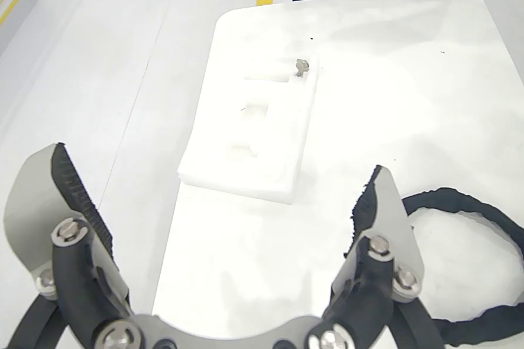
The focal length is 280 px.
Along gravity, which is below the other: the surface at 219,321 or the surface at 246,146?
the surface at 219,321
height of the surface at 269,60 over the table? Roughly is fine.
33 mm
